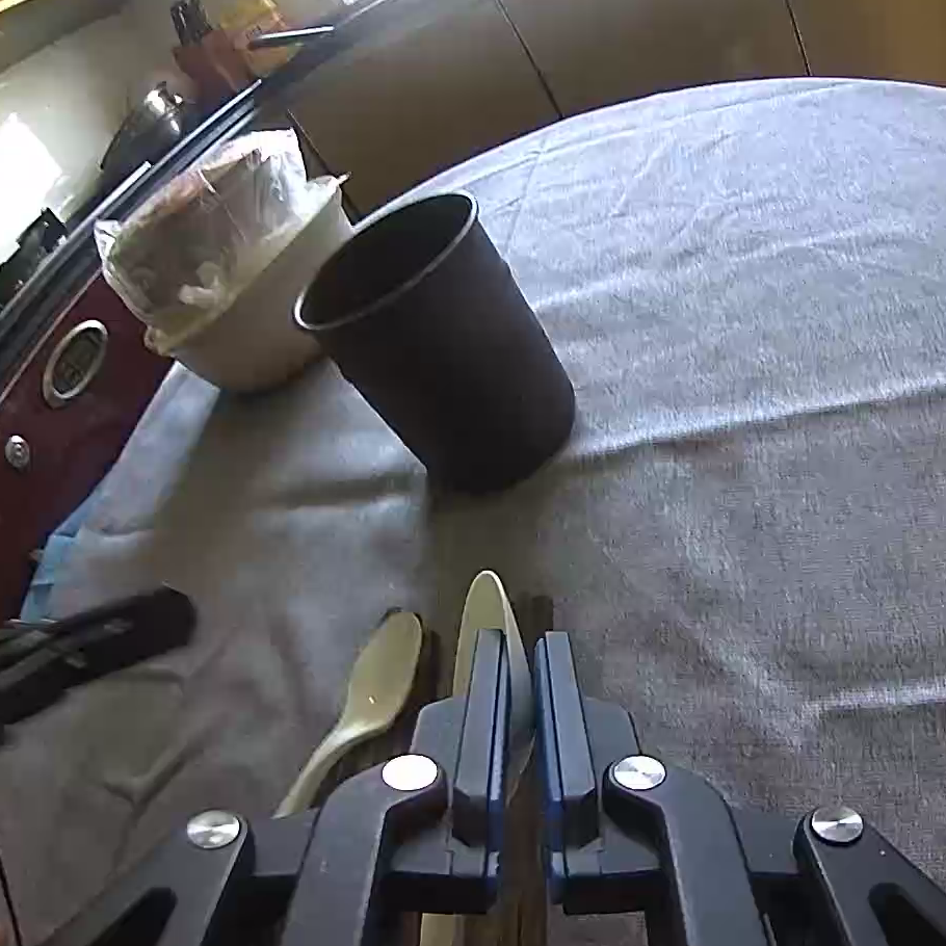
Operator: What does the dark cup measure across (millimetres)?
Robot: 72 millimetres
